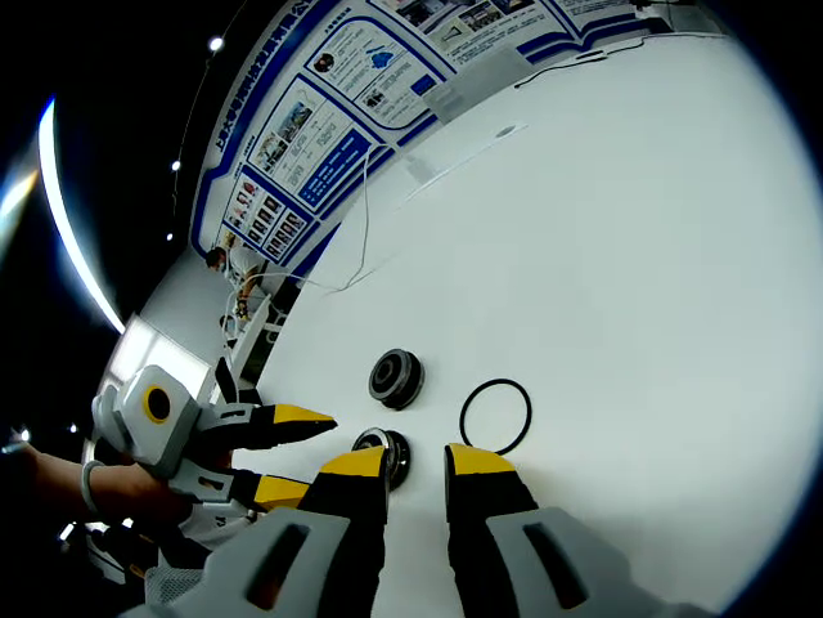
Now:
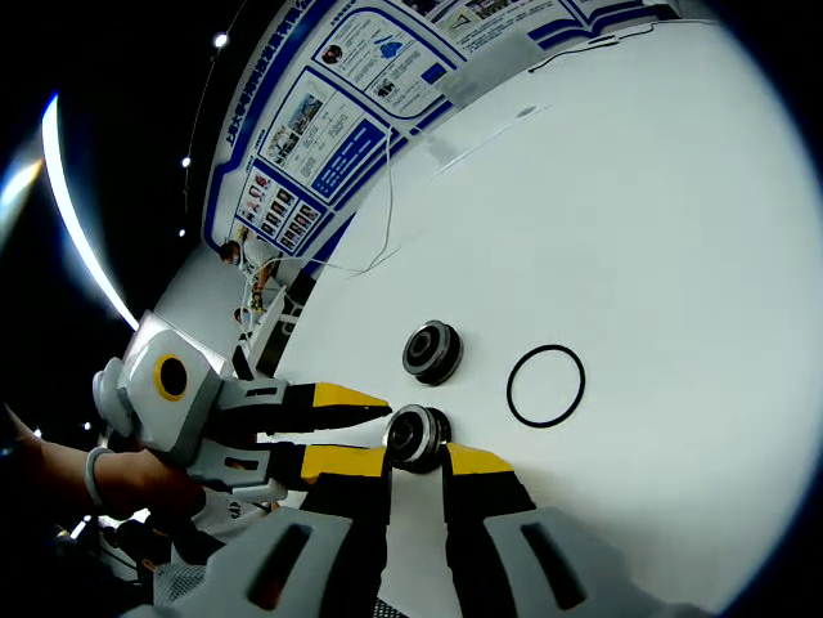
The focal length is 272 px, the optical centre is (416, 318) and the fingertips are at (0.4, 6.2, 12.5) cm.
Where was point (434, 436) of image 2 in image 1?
[393, 457]
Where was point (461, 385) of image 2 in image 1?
[420, 411]
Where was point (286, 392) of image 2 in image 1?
[252, 413]
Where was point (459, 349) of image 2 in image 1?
[420, 377]
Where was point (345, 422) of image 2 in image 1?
[300, 438]
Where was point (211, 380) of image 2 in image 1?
[191, 407]
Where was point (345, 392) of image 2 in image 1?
[300, 410]
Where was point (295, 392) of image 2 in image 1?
[259, 412]
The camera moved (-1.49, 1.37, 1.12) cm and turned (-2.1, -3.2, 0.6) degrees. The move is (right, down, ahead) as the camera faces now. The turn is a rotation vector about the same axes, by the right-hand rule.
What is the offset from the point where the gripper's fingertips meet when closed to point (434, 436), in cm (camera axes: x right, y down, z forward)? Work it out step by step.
Same point in image 1: (393, 457)
Lens distortion: too large to triangulate
Estimated depth ≈ 13.9 cm
Right of the camera ≈ 1.0 cm
Down from the camera ≈ 6.5 cm
From the fingertips = (right, down, depth) - fingertips = (1.0, 6.5, 13.9) - (0.4, 6.2, 12.5) = (0.6, 0.3, 1.4) cm
Between the fingers? maybe
